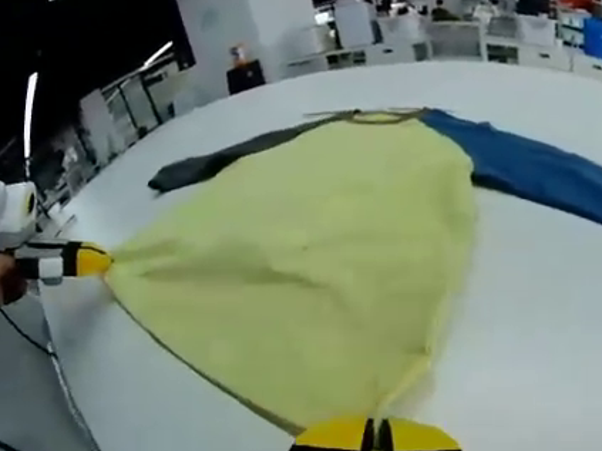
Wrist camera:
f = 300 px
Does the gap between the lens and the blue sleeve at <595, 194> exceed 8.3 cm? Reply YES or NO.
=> YES
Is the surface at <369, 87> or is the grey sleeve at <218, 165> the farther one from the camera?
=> The surface at <369, 87> is the more distant one.
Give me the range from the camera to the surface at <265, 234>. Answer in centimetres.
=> Roughly 24.8 cm.
